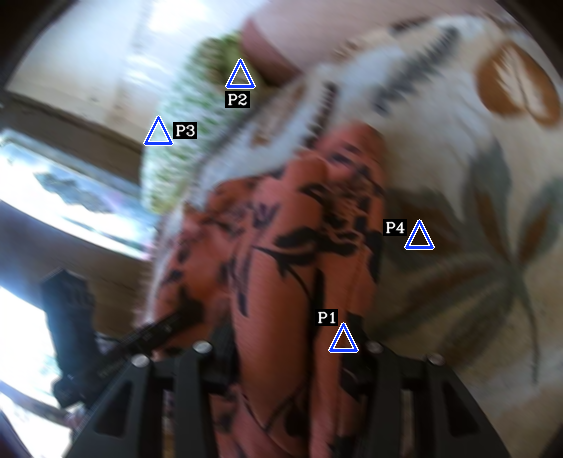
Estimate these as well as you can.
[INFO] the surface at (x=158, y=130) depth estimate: 0.444 m.
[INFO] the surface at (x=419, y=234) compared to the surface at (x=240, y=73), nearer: The surface at (x=419, y=234).
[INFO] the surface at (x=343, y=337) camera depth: 0.075 m.
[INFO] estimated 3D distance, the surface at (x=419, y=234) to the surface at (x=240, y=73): 0.468 m.
